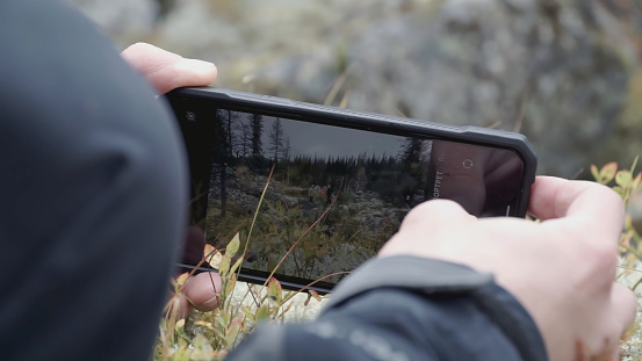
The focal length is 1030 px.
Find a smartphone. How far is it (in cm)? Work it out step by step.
Position in the image: (332, 178)
Edge pixels: (193, 178), (534, 174)
Size in pixels = sqrt((534 - 193)**2 + (178 - 174)**2) = 341 px
Actual size ~ 14.3 cm
Distance from the camera = focal length * actual size / size in pixels = 1030 * 14.3 / 341 = 43.2 cm
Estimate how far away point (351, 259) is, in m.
0.433
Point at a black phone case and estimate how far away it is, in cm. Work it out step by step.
Position in the image: (360, 122)
Edge pixels: (168, 98), (534, 160)
Size in pixels = sqrt((534 - 168)**2 + (160 - 98)**2) = 371 px
Actual size ~ 15.2 cm
Distance from the camera = focal length * actual size / size in pixels = 1030 * 15.2 / 371 = 42.2 cm
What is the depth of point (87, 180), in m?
0.249
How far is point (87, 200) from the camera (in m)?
0.250
